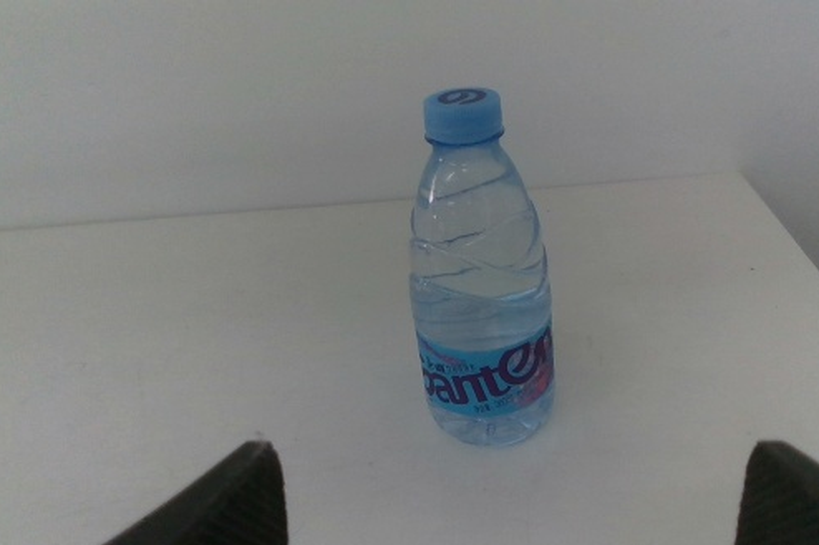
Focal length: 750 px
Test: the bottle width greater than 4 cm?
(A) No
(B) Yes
(B) Yes
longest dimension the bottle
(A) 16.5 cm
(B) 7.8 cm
(A) 16.5 cm
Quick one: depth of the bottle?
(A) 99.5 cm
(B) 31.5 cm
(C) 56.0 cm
(B) 31.5 cm
